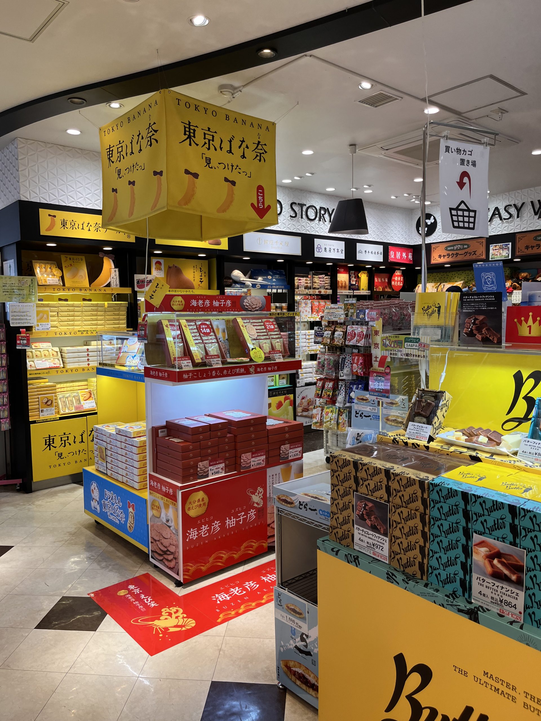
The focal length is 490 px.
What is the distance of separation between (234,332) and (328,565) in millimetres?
2158

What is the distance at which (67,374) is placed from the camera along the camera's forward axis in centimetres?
556

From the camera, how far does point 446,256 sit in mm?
8906

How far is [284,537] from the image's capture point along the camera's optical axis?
2348mm

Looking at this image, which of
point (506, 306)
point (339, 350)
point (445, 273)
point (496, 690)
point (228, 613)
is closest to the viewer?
point (496, 690)

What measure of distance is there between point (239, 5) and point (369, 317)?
2.87 m

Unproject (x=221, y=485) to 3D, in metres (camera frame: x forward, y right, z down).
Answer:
(3.41, -0.34, 0.86)

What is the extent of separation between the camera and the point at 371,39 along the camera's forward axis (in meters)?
3.48

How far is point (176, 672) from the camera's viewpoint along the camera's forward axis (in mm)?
2480

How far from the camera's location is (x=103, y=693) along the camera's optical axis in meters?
2.35

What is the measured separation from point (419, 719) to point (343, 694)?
35cm

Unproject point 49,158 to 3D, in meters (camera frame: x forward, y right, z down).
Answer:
(5.36, -2.41, -2.20)

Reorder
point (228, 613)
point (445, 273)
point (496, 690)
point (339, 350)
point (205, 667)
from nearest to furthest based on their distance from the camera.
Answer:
point (496, 690)
point (205, 667)
point (228, 613)
point (339, 350)
point (445, 273)

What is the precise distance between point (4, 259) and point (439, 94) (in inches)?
193

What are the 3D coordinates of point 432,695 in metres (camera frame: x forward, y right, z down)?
(1.54, 0.51, 1.05)

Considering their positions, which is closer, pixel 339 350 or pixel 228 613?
pixel 228 613

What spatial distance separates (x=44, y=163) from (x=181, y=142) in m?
3.06

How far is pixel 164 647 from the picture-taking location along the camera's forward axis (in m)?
2.68

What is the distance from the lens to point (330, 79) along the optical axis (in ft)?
13.4

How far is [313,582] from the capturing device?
2.39 meters

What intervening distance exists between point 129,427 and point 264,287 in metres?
4.18

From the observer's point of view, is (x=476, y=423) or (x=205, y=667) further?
(x=205, y=667)

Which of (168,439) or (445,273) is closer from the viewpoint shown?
(168,439)
